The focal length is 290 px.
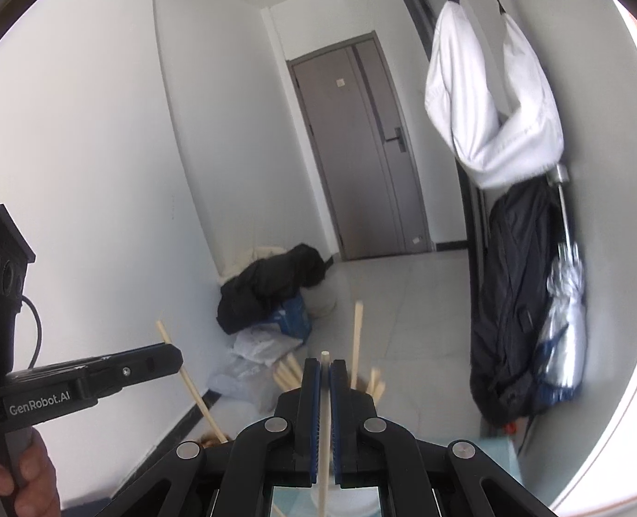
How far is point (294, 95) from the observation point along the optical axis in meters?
2.298

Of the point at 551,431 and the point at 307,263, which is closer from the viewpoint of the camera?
the point at 551,431

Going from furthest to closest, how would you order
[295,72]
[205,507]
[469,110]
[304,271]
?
[295,72] > [304,271] > [469,110] > [205,507]

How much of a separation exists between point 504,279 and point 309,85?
8.263 feet

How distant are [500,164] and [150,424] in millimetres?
1315

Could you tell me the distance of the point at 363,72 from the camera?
6.664ft

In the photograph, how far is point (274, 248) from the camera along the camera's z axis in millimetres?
1515

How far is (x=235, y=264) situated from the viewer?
1450 mm

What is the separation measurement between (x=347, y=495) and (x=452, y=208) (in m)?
2.334

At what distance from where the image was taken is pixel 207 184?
1.397m

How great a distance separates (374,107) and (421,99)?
0.401m

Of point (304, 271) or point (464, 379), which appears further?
point (304, 271)

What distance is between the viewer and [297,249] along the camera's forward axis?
4.723ft

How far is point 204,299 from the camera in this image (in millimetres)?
1261

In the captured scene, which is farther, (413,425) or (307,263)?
(307,263)

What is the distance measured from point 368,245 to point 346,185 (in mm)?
587

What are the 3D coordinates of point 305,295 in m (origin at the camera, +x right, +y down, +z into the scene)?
(-0.076, 0.229, 1.737)

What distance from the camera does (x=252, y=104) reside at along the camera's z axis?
1825mm

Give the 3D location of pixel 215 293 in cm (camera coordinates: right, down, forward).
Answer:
(-50.6, 16.4, 133.5)

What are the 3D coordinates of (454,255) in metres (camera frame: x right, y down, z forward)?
(1.101, -0.045, 2.138)

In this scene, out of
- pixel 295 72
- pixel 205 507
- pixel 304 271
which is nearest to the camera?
pixel 205 507

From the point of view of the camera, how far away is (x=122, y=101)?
2.927ft

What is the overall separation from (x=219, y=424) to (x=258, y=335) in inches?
18.45
